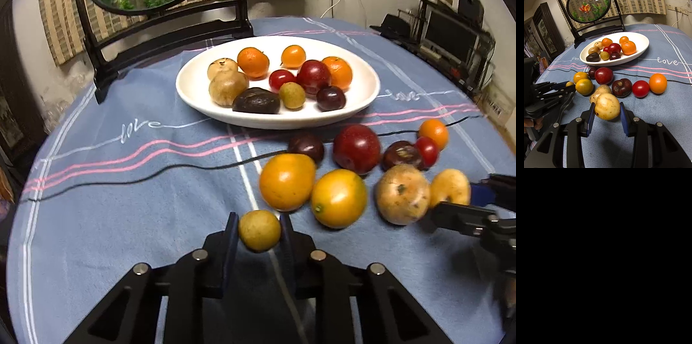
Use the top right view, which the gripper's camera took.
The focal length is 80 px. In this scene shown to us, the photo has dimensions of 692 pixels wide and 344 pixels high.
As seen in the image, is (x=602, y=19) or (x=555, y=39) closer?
(x=602, y=19)

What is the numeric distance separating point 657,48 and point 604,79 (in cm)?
21.2

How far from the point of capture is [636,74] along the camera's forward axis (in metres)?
0.18

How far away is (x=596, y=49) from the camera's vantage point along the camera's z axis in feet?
0.86

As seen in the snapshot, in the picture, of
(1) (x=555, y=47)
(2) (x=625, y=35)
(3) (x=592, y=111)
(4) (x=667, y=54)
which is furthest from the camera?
(1) (x=555, y=47)

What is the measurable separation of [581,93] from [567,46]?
158.8 centimetres

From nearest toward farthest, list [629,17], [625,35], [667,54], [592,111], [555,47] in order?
[592,111], [667,54], [625,35], [629,17], [555,47]

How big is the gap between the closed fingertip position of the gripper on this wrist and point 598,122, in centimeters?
3.9

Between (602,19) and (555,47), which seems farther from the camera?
(555,47)

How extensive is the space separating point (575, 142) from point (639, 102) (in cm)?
12.4

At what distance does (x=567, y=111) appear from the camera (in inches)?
6.58

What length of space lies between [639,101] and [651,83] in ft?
0.13

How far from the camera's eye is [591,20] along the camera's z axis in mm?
375

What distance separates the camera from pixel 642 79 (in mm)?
163

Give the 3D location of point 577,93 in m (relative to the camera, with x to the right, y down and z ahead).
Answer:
(-0.082, 0.024, 0.201)

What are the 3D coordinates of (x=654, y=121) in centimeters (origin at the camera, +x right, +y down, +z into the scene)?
(7.7, 6.1, 10.3)

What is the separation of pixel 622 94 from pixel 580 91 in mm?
90

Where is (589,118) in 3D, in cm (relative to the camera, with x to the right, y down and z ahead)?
(-2.0, 3.8, 8.0)

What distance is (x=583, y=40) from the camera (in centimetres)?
54.6

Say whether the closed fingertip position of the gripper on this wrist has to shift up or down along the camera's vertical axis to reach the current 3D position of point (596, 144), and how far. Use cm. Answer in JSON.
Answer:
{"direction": "down", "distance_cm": 6.7}

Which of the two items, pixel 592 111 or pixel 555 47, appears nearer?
pixel 592 111

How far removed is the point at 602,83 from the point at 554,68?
354mm

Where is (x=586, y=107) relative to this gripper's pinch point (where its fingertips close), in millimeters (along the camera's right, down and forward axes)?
(-47, 14, 34)

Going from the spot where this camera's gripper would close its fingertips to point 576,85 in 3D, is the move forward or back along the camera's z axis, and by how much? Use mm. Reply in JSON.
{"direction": "forward", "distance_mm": 41}

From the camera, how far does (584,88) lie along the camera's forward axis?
0.540 ft

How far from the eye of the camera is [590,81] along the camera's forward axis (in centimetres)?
17.6

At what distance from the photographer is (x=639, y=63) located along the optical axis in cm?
19.8
